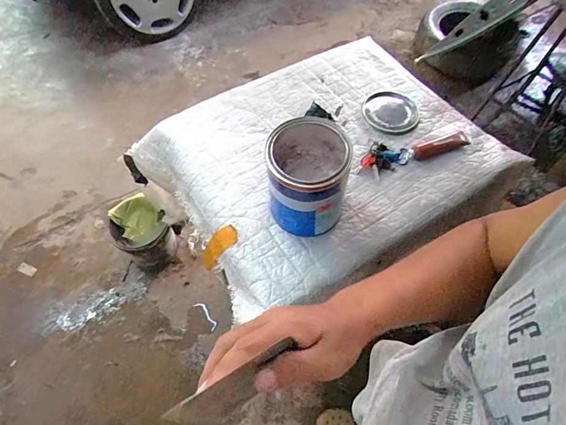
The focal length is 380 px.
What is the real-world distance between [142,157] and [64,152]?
1163mm

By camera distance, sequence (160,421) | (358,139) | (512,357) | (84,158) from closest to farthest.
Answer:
(512,357)
(358,139)
(160,421)
(84,158)

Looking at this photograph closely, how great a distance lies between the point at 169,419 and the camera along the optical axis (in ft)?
4.45

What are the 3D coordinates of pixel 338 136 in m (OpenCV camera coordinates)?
(0.112, -0.155, 0.778)

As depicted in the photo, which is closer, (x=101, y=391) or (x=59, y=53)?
(x=101, y=391)

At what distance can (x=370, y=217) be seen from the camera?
0.87m

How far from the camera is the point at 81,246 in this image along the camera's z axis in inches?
66.26

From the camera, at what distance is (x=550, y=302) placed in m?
0.27

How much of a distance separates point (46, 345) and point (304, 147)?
51.07 inches

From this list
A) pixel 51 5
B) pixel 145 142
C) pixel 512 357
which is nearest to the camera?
pixel 512 357

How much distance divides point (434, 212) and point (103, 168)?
163.6 centimetres

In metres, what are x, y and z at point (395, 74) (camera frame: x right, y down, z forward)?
(0.330, -0.404, 1.116)

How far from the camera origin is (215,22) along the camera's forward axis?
2.51 metres

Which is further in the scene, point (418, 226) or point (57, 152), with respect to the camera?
point (57, 152)

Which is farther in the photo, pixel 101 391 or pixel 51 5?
pixel 51 5

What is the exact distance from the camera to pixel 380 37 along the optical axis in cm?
244.8

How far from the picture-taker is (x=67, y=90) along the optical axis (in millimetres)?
2143

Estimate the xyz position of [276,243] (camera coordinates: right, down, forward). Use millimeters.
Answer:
(-15, 68, 842)

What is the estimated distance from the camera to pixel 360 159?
95.4 centimetres

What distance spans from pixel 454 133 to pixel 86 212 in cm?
157.5

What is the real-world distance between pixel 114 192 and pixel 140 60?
98.5 cm

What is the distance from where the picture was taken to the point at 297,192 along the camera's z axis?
718mm

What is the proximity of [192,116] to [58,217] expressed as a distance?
42.73 inches
